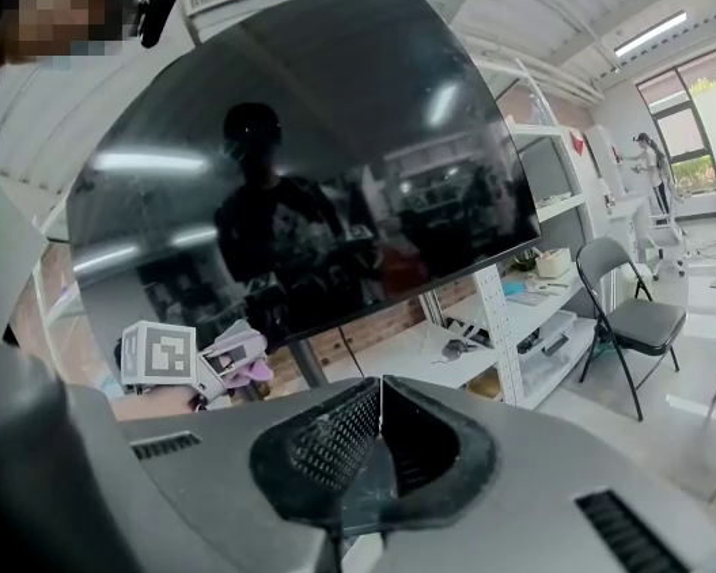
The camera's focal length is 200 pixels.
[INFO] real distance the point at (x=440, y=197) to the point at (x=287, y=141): 26.3 cm
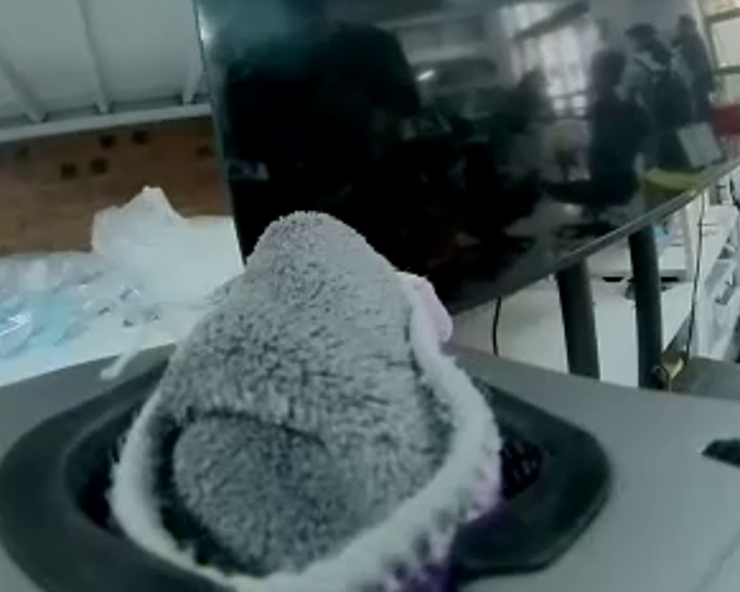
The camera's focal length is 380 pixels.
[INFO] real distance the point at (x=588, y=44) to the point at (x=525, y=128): 15.5 cm
